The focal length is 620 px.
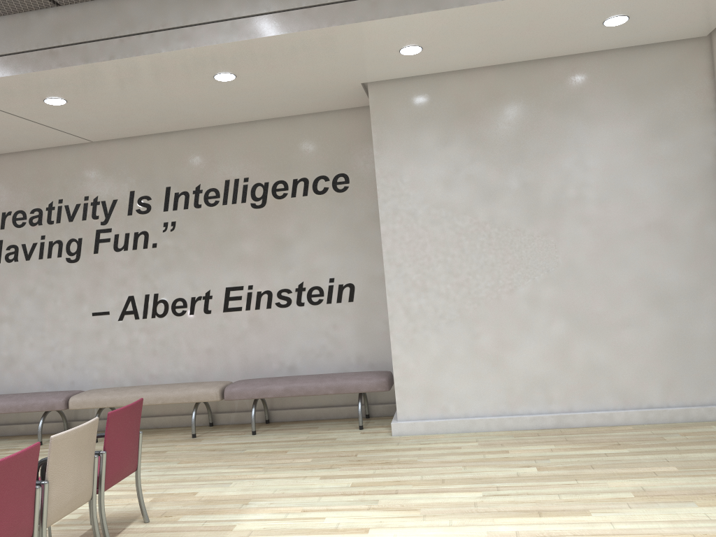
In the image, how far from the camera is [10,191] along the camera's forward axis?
7746mm

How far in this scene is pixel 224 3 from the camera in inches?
189

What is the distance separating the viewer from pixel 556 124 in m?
5.91

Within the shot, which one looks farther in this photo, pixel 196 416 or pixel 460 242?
pixel 196 416

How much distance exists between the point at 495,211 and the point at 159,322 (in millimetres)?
4172

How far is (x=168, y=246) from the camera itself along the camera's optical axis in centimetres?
743

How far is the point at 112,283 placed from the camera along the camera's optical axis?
24.8ft

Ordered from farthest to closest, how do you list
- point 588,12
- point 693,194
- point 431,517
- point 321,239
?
point 321,239 → point 693,194 → point 588,12 → point 431,517

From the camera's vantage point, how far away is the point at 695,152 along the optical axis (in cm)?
572

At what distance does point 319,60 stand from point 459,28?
4.05 feet

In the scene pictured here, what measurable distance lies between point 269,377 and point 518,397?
2876mm

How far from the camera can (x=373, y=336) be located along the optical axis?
7054 millimetres

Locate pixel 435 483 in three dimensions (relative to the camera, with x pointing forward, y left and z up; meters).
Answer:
(4.67, -0.59, -1.62)

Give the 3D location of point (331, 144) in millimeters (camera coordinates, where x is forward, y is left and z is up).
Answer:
(7113, 301, 1430)

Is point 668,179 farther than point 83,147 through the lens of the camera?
No

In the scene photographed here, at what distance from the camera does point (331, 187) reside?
7.12 m

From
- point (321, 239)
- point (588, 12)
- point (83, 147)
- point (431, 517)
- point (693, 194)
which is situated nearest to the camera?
point (431, 517)

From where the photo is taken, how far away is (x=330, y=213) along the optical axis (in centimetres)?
712

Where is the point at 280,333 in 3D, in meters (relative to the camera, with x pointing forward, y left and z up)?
(7.22, 0.91, -0.75)

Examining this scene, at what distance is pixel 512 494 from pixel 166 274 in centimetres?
484

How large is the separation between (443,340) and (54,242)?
4.95m

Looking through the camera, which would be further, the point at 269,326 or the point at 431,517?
the point at 269,326

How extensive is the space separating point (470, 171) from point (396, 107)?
98cm
